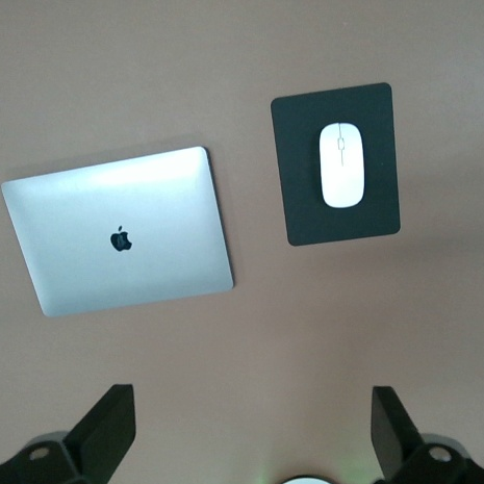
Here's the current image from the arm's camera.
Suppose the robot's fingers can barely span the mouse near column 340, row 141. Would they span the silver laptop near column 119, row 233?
No.
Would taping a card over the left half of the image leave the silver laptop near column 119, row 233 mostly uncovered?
No.
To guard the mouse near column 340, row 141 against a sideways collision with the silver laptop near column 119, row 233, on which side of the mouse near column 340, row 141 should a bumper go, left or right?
Left.
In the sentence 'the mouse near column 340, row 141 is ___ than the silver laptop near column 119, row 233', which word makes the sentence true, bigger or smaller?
Smaller.
